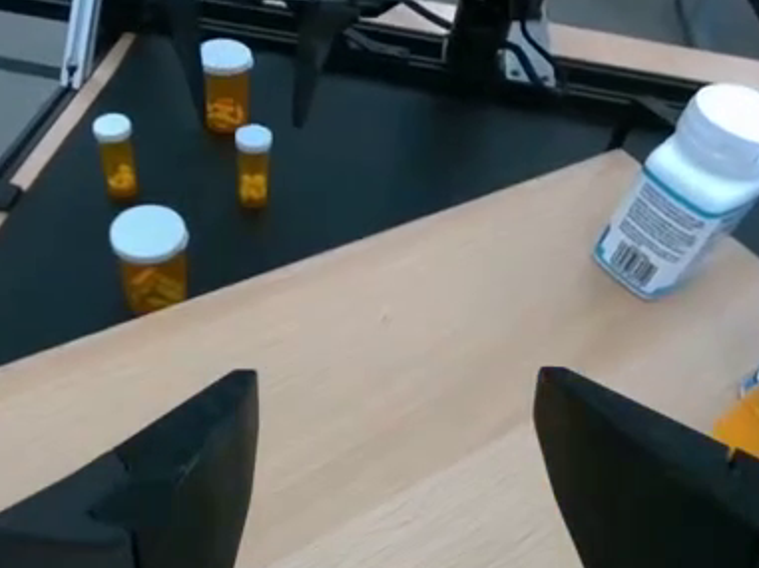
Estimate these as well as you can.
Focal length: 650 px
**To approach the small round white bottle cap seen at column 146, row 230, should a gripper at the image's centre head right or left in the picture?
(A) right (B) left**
(B) left

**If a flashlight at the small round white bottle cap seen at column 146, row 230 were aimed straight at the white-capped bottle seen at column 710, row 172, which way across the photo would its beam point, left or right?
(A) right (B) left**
(A) right

